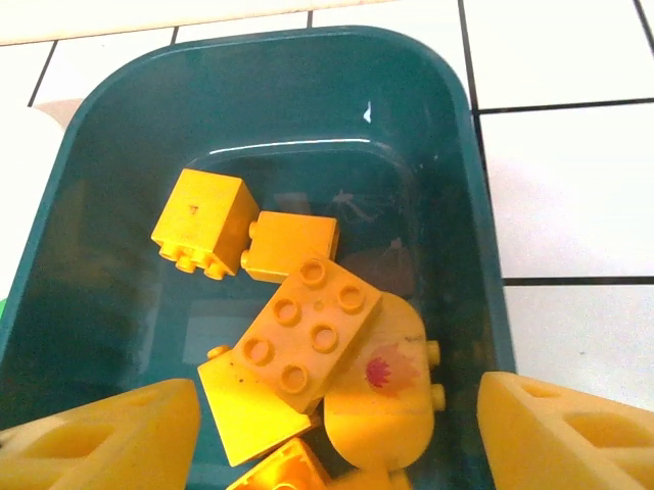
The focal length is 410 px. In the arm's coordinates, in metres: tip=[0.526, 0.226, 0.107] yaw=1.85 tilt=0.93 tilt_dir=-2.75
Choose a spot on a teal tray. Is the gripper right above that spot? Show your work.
Teal tray: pixel (308, 92)
Spot straight below the gripper: (358, 415)
Error right in the picture ≈ -0.016 m
Error up in the picture ≈ 0.145 m
Picture right, in the arm's axes = (cos(yaw), sin(yaw)) = (cos(1.85), sin(1.85)) = (-0.276, 0.961)
Picture up, in the arm's axes = (-sin(yaw), cos(yaw)) = (-0.961, -0.276)
Move = error right × picture right + error up × picture up = -0.016 × (-0.276, 0.961) + 0.145 × (-0.961, -0.276) = (-0.135, -0.055) m
Target = tip + move = (0.526, 0.226) + (-0.135, -0.055) = (0.391, 0.171) m
Length of the move = √((-0.135)² + (-0.055)²) = 0.146 m
Lined up (within 0.02 m)? 0.146 ≥ 0.02, so no
